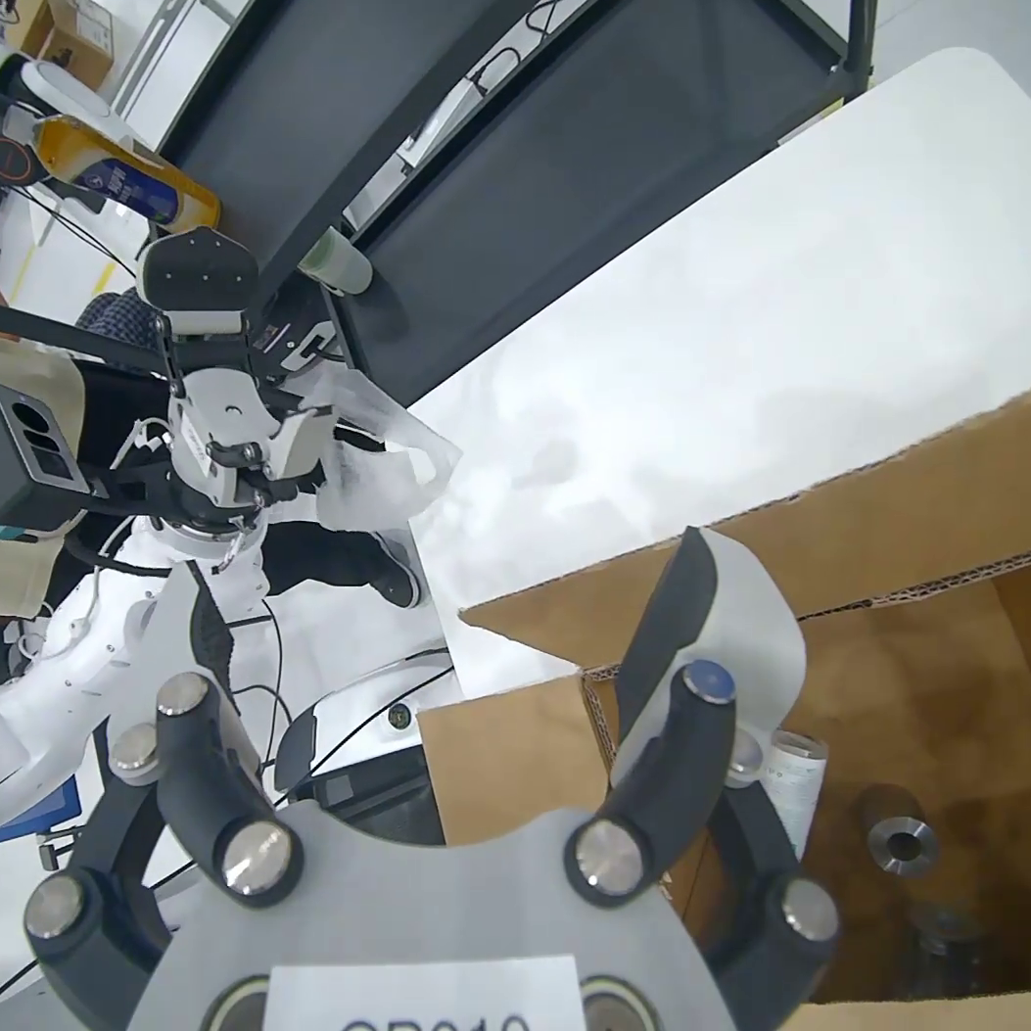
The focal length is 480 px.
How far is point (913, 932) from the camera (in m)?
0.29
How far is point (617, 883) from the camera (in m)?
0.06
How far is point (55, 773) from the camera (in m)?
0.40
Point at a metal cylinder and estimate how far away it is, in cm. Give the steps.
Position in the image: (897, 840)
Edge pixels: (867, 845), (924, 816)
Apparent span = √((924 - 867)² + (845 - 816)²) = 64 px
Physical span ≈ 3.9 cm
Distance from the camera = focal length · physical span / apparent span = 480 · 3.9 / 64 = 29.2 cm
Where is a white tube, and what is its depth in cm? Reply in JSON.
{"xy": [796, 776], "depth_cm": 30.4}
